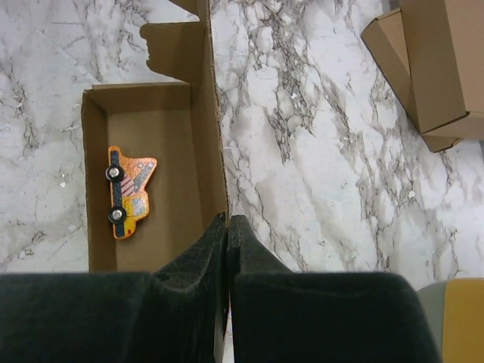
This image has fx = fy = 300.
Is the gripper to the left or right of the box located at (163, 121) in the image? right
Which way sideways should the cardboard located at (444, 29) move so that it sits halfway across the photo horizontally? left
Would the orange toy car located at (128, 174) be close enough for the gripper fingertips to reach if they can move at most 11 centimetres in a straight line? no
